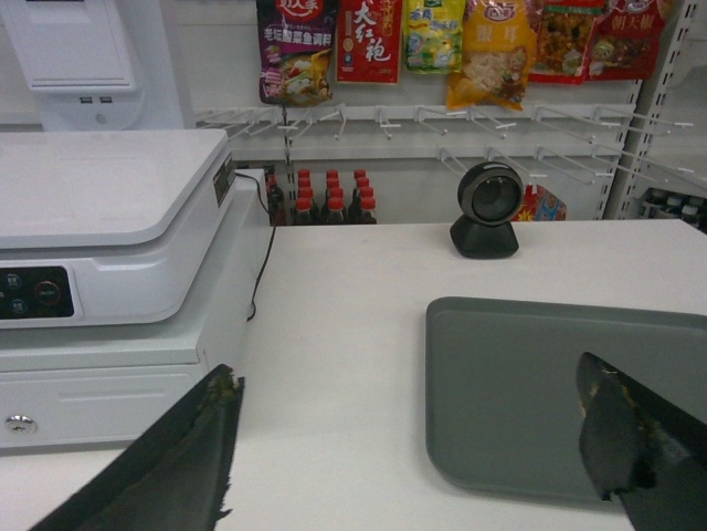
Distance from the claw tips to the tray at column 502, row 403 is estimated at 34.0 centimetres.
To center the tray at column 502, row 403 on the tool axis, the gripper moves 11.7 centimetres to the right and 23.8 centimetres down.
